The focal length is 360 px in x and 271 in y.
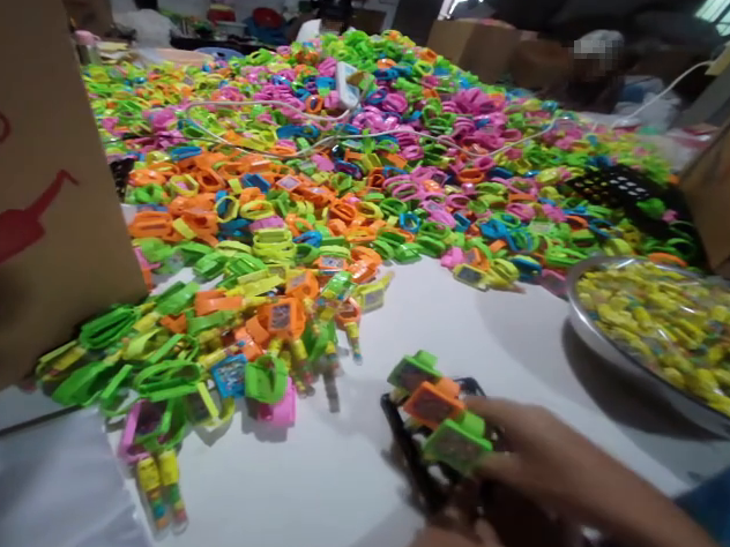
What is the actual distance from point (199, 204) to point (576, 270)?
627 mm

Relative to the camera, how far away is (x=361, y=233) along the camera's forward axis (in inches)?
26.46

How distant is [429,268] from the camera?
667 millimetres

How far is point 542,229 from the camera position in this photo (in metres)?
0.743

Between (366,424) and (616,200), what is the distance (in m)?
0.849

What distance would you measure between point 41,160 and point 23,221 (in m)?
0.067

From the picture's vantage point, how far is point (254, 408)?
15.57 inches

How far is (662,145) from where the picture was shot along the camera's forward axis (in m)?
1.179

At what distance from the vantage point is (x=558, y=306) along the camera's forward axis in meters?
0.647

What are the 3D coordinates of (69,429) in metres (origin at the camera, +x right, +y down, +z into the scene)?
(-0.268, 0.185, 0.340)

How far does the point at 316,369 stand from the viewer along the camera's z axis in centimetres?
44.7

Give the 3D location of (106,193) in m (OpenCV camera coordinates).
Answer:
(-0.233, -0.094, 0.293)

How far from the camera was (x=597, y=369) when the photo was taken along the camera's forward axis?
0.552 meters

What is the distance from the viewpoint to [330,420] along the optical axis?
415 millimetres

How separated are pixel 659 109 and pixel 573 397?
3.552 metres

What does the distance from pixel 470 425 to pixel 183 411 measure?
268 mm

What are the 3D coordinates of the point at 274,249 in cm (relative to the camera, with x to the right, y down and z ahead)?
(-14.0, -4.9, 54.2)
